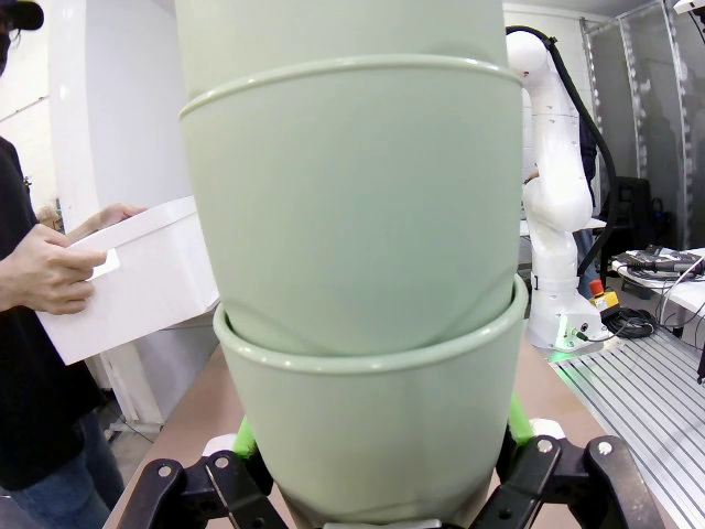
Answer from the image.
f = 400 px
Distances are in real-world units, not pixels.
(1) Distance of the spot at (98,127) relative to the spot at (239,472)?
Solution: 218.7 cm
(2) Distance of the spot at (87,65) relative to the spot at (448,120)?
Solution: 224.4 cm
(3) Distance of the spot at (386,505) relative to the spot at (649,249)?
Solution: 143.4 cm
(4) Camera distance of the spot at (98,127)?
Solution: 167.0 cm
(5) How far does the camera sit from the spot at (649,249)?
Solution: 110.7 cm
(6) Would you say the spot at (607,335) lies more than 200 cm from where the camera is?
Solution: no
